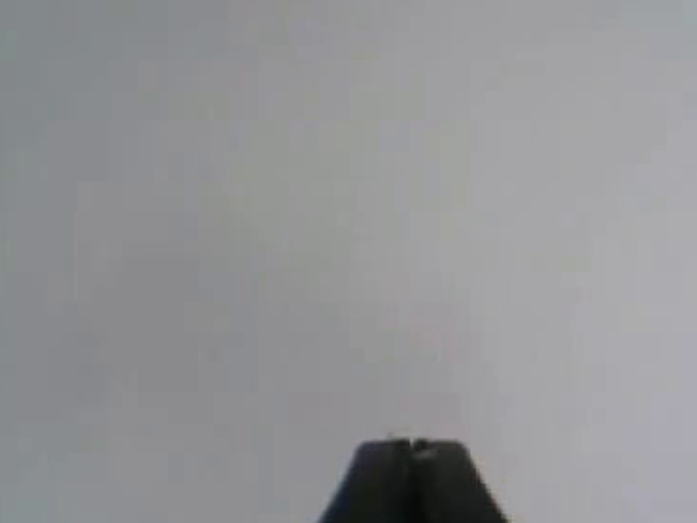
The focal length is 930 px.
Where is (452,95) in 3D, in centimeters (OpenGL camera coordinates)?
(4.9, 7.8, -43.3)

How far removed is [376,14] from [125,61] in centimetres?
11.9

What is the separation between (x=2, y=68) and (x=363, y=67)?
168 mm

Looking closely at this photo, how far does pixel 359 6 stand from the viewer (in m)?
0.437

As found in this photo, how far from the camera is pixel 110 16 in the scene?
0.444 meters

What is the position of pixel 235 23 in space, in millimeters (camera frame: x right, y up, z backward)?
(-53, 111, -441)

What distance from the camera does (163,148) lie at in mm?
442

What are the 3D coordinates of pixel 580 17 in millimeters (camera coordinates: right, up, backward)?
(109, 114, -430)

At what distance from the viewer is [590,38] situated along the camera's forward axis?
42.9cm

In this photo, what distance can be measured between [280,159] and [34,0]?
136 mm

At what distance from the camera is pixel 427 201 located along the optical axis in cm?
43.3

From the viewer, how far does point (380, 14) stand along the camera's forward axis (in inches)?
17.17

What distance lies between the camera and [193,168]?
0.440 metres

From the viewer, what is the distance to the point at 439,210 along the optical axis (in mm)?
432

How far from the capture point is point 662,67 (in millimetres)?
427
